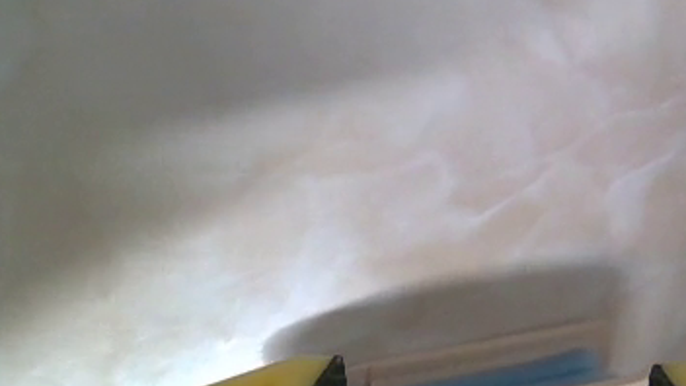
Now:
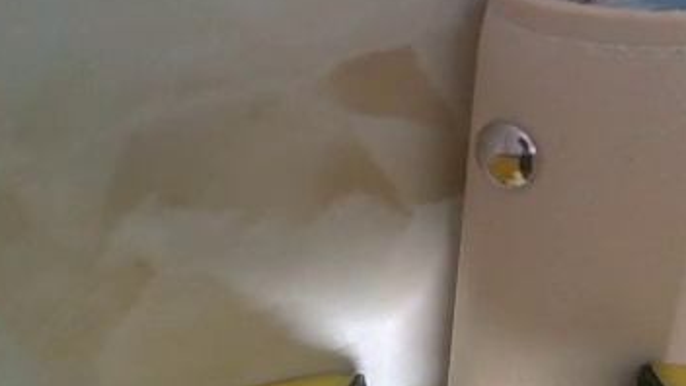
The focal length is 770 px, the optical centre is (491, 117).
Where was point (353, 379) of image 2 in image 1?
on the gripper
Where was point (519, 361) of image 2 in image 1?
out of view
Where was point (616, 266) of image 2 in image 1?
out of view
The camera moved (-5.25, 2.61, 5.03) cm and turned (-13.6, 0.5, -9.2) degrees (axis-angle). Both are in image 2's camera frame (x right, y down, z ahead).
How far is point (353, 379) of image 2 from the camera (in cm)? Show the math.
Same point in image 1: it moves with the camera, so can't triangulate
Depth by eye ≈ 8.7 cm
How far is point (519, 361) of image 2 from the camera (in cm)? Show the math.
Same point in image 1: out of view, so can't triangulate
Depth by eye ≈ 8.8 cm
